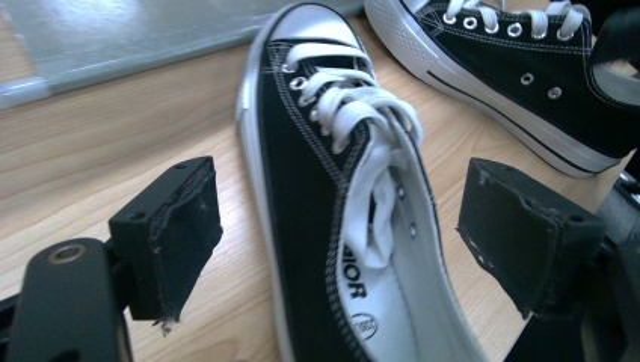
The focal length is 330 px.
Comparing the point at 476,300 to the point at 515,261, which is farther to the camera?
the point at 476,300

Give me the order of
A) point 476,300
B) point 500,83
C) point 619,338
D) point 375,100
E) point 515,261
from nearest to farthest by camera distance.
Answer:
1. point 619,338
2. point 515,261
3. point 375,100
4. point 476,300
5. point 500,83

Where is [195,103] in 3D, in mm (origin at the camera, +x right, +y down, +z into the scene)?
(-80, -50, 209)

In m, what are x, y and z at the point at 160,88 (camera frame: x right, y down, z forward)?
(-0.101, -0.059, 0.207)

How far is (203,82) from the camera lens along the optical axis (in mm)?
219

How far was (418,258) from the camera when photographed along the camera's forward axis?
0.477ft

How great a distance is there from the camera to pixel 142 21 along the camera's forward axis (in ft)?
0.743

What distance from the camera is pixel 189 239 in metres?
0.084

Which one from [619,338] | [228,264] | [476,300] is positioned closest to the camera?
[619,338]

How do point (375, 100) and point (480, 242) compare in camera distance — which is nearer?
point (480, 242)

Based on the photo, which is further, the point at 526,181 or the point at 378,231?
the point at 378,231

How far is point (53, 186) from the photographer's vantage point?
0.526 ft

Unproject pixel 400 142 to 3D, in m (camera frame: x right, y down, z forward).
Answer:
(0.035, -0.017, 0.142)

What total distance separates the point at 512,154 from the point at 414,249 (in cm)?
18.4

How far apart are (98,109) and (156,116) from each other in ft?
0.100

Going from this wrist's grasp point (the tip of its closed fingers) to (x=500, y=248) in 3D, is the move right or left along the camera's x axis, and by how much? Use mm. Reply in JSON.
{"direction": "right", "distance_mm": 44}

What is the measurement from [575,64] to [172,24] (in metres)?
0.292

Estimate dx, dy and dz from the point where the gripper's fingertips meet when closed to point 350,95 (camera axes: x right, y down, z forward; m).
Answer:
(0.010, -0.035, 0.044)

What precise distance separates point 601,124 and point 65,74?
1.195 feet

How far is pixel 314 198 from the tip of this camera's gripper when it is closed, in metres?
0.044

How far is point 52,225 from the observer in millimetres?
152

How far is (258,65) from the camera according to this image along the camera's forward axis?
193 mm

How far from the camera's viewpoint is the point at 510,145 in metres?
0.281

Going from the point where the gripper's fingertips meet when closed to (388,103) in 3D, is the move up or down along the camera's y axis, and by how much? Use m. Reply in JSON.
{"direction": "up", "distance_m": 0.029}

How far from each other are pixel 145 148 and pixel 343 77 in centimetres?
11.7

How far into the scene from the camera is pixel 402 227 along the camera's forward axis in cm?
15.0

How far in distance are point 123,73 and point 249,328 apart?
0.169m
